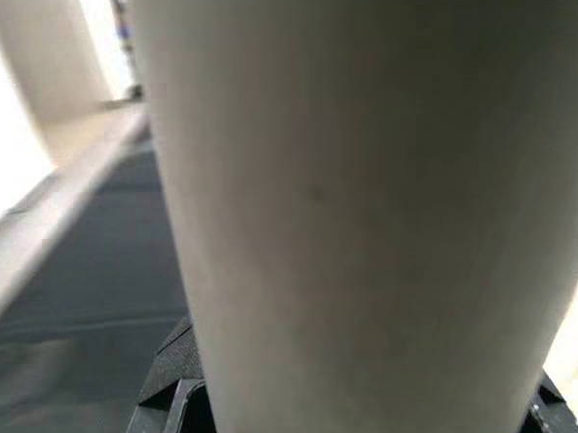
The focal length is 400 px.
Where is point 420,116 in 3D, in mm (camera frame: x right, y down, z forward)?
(12, -9, 37)

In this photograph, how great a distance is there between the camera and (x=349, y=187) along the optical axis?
0.132ft

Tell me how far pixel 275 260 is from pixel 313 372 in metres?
0.017

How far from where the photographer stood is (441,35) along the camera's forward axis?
0.034 metres

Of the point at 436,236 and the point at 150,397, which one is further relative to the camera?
the point at 150,397

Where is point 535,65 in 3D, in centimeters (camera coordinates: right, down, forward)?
(2.3, -1.4, 3.6)

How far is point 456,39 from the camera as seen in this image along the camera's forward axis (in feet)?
0.113

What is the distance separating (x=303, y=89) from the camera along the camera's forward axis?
0.121 feet

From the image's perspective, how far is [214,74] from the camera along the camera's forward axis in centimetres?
3.9

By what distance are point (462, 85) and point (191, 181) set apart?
1.20 inches

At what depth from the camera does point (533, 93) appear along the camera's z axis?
3.7cm

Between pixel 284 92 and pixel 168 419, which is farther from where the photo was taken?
pixel 168 419

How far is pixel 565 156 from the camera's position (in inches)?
1.59

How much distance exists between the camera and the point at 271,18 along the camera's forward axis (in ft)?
0.116

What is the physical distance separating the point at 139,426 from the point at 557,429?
65 millimetres

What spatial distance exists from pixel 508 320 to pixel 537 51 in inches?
1.24

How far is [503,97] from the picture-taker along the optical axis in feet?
0.120

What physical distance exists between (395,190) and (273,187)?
13mm

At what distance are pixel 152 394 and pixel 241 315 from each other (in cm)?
2.6

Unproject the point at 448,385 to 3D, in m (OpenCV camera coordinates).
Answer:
(0.021, 0.023, 0.052)
